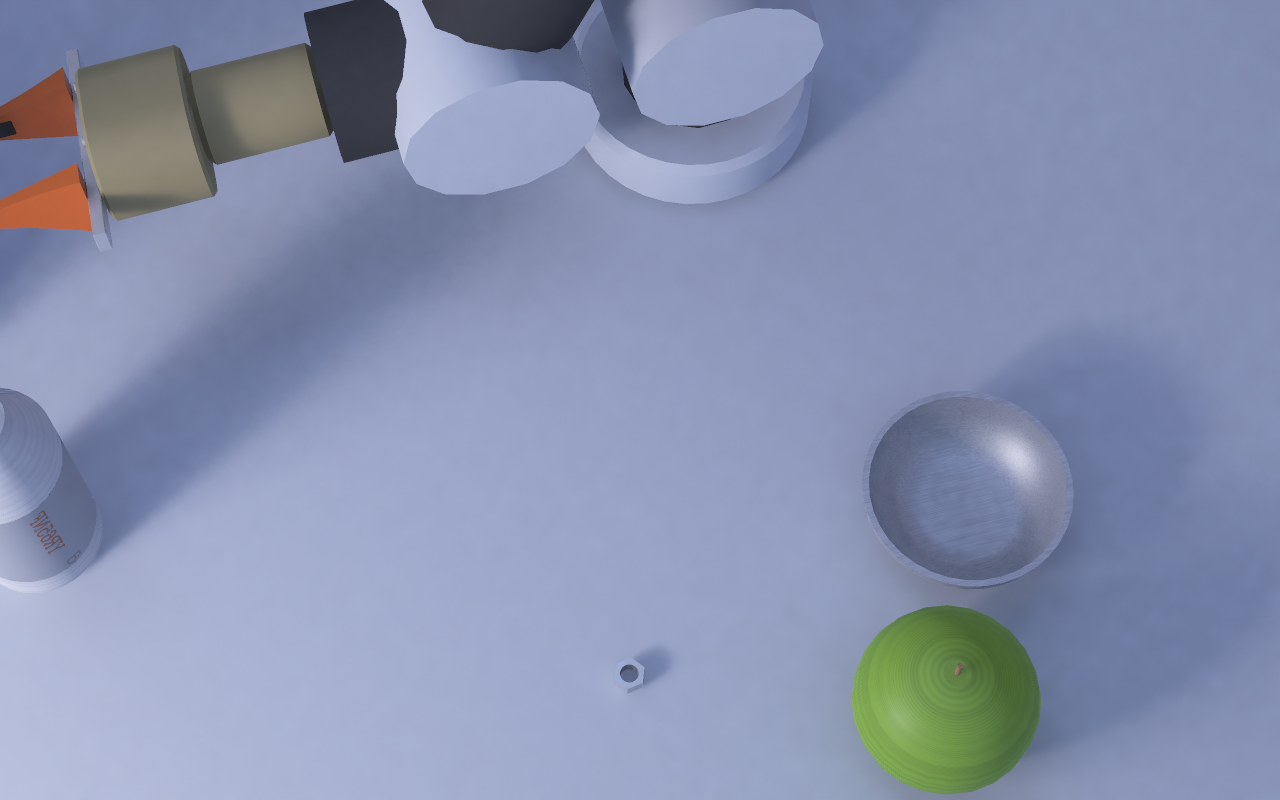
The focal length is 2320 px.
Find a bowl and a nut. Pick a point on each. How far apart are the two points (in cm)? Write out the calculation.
Bowl: at (967, 489), depth ≈ 107.7 cm
Nut: at (629, 685), depth ≈ 103.4 cm
Offset across the image ≈ 17.9 cm
Depth offset = 107.7 − 103.4 = 4.3 cm
Straight-line distance = √(offset across the image² + depth offset²) = √(17.9² + 4.3²) = 18.4 cm
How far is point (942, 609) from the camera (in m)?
0.994
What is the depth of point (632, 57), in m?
1.038
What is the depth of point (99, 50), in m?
1.178
